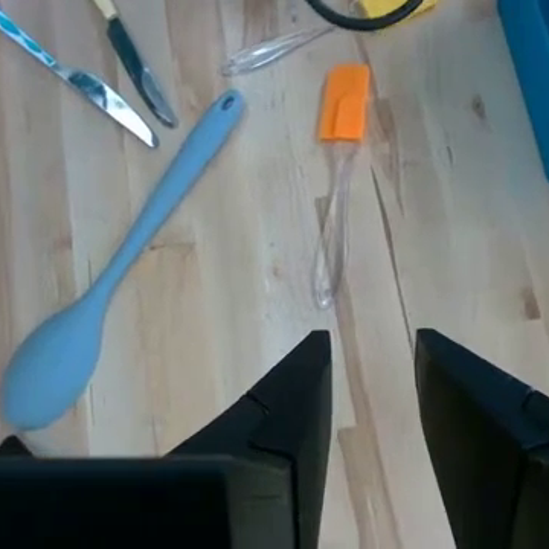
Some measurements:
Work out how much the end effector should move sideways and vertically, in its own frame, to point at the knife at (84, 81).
left 20.2 centimeters / up 5.9 centimeters
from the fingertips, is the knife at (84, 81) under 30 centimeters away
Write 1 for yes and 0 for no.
0
